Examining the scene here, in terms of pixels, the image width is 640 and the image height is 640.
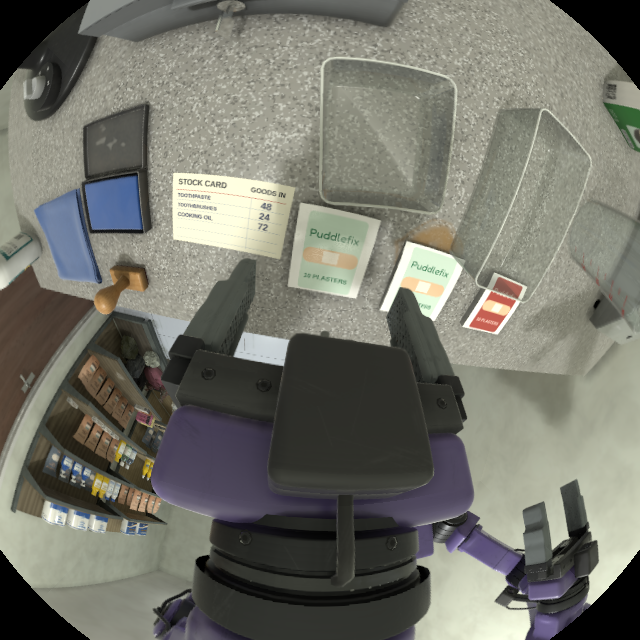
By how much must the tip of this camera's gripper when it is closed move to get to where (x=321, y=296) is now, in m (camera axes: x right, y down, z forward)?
(-0.002, -0.006, 0.108)

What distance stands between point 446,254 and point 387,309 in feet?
0.296

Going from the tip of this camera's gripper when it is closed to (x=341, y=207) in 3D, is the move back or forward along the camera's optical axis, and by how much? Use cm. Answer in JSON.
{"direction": "forward", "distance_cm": 4.2}

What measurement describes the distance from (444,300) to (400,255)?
8.0 centimetres

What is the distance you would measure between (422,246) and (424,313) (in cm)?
8.4

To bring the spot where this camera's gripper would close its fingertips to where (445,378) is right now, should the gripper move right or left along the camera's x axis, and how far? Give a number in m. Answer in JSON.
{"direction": "right", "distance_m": 0.052}

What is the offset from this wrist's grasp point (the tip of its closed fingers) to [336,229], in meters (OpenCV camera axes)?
(0.011, -0.062, 0.048)

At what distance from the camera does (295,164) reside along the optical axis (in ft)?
0.570

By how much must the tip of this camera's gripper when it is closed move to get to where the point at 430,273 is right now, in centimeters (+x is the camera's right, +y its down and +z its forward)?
(11.2, -2.8, 7.0)

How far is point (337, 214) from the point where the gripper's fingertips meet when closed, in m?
0.085

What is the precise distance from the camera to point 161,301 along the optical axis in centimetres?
27.9

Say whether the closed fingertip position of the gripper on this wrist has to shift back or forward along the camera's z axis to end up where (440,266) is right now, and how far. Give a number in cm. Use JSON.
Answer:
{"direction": "forward", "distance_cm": 6.5}

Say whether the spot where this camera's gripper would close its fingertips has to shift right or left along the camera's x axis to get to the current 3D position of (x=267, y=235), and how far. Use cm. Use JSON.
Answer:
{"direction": "left", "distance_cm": 5.6}

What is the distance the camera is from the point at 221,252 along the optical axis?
9.14 inches

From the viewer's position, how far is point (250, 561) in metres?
0.030

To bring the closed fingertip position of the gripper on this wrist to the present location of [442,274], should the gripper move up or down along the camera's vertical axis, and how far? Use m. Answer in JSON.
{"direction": "up", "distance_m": 0.028}

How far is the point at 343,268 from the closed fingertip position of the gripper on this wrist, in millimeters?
81

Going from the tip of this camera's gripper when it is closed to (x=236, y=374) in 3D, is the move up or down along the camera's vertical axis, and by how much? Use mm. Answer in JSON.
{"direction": "down", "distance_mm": 37}

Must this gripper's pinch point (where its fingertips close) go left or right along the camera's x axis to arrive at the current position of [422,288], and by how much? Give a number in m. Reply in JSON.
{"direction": "right", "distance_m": 0.107}

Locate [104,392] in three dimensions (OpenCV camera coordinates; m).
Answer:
(-1.799, 0.605, 1.334)
